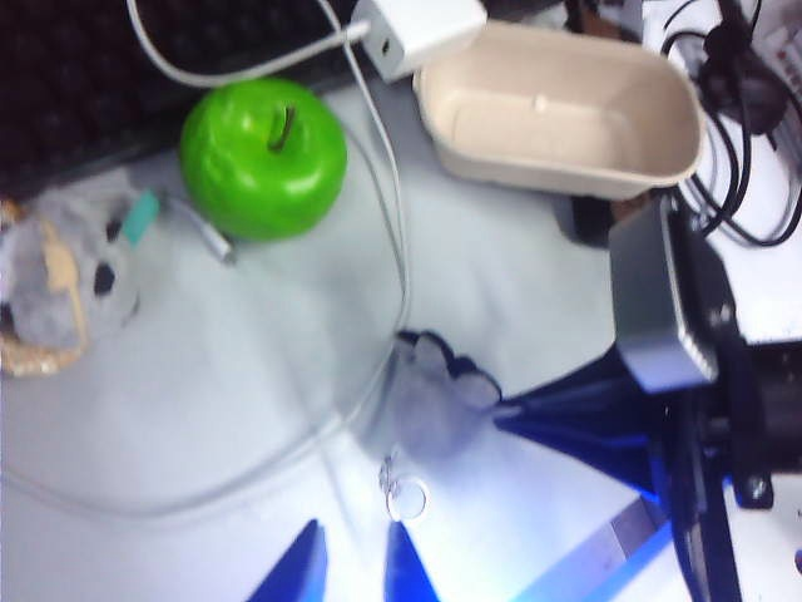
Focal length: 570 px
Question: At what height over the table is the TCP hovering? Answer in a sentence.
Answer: To bring its tips level with the table, the hand must descend 21.2 centimetres.

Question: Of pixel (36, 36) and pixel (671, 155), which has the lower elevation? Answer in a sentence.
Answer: The one that's lower is pixel (36, 36).

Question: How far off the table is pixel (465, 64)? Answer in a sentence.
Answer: Pixel (465, 64) is 2.9 centimetres above the table.

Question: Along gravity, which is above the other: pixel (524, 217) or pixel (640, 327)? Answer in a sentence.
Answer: Of pixel (524, 217) and pixel (640, 327), pixel (640, 327) is higher.

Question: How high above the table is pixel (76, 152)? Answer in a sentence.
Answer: Relative to the table, the height of pixel (76, 152) is 2.7 centimetres.

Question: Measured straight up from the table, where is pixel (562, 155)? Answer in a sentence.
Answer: Measured up from the table, pixel (562, 155) is at 1.9 centimetres.

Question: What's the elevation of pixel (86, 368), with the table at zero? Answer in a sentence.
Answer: Pixel (86, 368) is 0.0 centimetres above the table.

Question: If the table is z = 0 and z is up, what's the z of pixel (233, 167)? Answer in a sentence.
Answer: Relative to the table, the height of pixel (233, 167) is 6.3 centimetres.

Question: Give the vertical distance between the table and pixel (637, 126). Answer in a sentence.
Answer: Pixel (637, 126) is 5.2 centimetres above the table.

